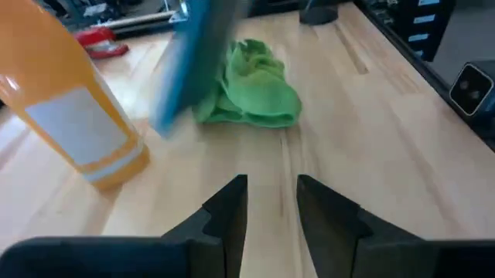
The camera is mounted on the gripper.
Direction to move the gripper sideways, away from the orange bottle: right.
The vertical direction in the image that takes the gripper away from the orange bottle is down.
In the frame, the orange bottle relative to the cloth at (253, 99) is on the left.
